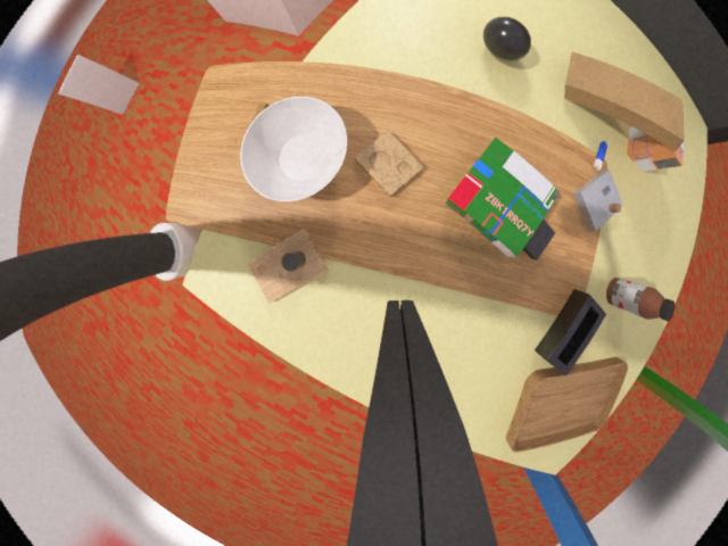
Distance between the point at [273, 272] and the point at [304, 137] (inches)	7.0
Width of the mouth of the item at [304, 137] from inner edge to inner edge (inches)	4.8
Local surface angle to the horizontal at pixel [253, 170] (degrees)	63
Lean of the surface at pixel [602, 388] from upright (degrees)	90
